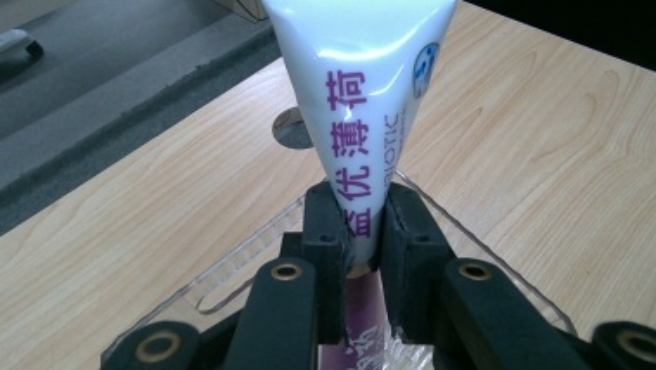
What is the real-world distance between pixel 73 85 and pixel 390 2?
5.187ft

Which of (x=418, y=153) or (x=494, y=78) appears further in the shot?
(x=494, y=78)

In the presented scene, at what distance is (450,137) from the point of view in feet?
0.971

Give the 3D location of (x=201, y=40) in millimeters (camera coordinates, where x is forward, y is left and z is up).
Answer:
(1446, 488, 558)

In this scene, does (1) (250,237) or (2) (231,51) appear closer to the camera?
(1) (250,237)

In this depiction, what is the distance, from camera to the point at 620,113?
30.3 centimetres

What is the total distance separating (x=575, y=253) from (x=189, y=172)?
0.271 m

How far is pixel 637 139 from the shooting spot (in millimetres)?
286

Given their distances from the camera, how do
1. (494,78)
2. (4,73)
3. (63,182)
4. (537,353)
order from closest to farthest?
(537,353) < (494,78) < (63,182) < (4,73)

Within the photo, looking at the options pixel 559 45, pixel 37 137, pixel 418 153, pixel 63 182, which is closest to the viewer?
pixel 418 153

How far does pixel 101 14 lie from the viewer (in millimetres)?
1595

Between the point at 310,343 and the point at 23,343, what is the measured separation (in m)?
0.251

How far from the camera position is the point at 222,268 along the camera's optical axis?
9.33 inches

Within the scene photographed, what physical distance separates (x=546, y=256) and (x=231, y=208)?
20.9cm

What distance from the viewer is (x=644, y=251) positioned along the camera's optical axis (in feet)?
0.766

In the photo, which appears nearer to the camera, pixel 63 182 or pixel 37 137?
pixel 63 182

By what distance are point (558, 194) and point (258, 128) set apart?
0.748 feet

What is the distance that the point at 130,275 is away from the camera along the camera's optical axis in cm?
23.8

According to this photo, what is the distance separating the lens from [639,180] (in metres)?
0.264

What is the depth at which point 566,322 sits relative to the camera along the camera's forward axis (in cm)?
20.9

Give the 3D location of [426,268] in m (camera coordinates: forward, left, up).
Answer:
(0.077, -0.020, -0.017)

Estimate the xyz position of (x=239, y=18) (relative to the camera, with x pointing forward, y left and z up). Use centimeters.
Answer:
(152.7, 36.0, 67.9)

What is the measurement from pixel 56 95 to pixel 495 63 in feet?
4.799
